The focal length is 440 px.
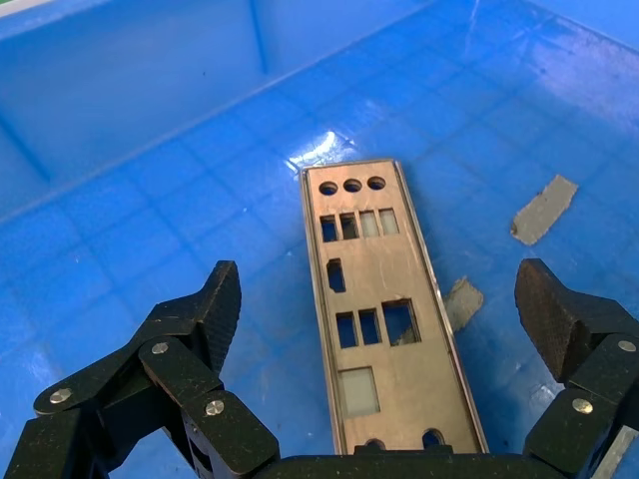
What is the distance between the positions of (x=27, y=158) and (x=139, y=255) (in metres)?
0.066

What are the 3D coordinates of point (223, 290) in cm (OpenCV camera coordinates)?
(-3.0, 1.6, 14.0)

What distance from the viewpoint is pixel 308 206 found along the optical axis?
0.202 metres

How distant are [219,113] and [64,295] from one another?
0.123 metres

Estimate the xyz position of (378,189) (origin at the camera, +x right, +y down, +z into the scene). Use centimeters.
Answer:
(2.9, -2.5, 21.1)

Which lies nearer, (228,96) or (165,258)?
(165,258)

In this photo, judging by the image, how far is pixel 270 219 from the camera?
20.9 cm

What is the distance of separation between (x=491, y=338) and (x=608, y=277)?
6.2cm

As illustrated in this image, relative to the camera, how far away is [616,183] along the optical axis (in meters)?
0.208

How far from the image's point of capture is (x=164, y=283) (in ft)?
0.635

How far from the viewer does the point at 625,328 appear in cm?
10.9

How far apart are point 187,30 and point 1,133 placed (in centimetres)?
9.1

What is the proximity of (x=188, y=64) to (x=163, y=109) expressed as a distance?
0.026m

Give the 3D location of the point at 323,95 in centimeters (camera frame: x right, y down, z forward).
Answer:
(0.3, -8.4, 25.5)

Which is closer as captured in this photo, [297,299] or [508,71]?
[297,299]

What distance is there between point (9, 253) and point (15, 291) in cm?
2.2

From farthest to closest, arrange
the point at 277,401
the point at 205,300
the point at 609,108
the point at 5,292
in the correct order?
1. the point at 609,108
2. the point at 5,292
3. the point at 277,401
4. the point at 205,300

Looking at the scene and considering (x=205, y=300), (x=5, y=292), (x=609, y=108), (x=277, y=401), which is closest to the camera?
(x=205, y=300)

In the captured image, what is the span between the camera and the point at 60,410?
9.2cm

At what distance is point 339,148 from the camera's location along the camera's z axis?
232mm

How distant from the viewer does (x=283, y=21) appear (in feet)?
0.778

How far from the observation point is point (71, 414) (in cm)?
8.9
